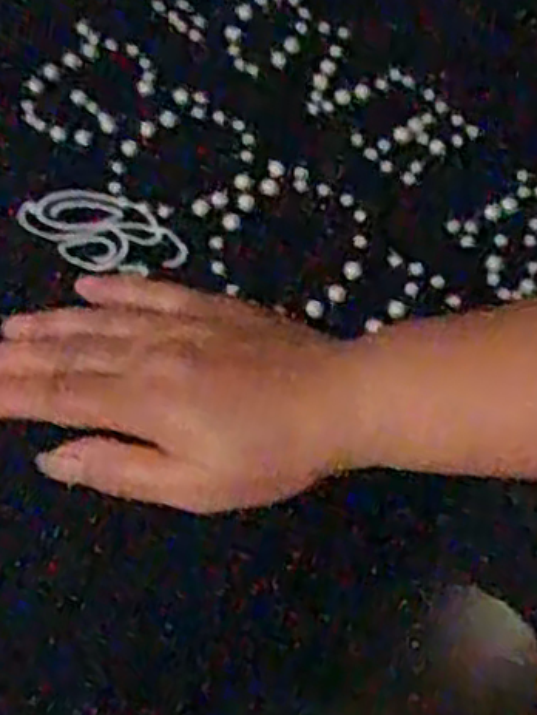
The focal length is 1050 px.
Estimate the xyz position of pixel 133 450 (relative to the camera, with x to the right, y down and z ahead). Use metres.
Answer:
(-0.053, 0.036, 0.410)

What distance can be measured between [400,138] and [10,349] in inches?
8.27

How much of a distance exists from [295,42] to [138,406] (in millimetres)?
228

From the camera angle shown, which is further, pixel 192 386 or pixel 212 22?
pixel 212 22

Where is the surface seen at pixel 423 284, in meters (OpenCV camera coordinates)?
(0.069, -0.032, 0.468)

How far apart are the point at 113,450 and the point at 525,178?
23.5cm

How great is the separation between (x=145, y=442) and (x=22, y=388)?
60mm

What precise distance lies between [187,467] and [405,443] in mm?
84

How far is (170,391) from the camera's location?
407mm

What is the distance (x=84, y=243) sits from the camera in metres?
0.484

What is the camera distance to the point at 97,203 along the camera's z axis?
49.3 centimetres

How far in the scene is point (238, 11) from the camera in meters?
0.545

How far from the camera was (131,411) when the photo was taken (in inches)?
16.16

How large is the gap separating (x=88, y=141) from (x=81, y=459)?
18.1 centimetres

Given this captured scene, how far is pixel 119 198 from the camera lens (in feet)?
1.611

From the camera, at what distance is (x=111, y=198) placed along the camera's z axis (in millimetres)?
493

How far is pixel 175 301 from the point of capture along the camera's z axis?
1.457ft

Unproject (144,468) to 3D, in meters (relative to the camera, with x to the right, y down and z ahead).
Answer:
(-0.048, 0.043, 0.409)

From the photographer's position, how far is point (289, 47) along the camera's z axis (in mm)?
536
